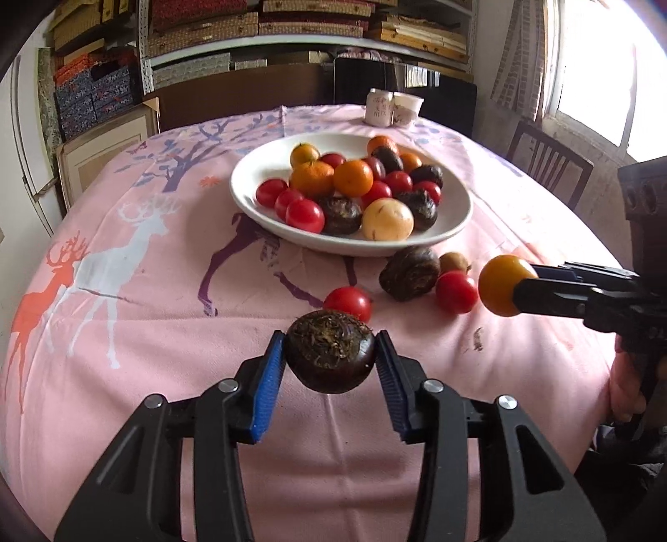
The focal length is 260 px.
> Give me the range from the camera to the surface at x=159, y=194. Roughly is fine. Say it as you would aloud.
twenty-eight centimetres
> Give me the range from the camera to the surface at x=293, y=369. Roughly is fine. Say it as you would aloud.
eleven centimetres
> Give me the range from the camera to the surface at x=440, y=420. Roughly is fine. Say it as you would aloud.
six centimetres
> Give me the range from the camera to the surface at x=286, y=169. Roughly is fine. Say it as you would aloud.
thirty centimetres
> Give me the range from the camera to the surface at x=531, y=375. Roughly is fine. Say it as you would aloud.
thirteen centimetres
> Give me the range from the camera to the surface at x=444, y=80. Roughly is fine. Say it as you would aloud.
one hundred eight centimetres
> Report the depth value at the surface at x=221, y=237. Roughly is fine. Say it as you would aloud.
twenty-two centimetres
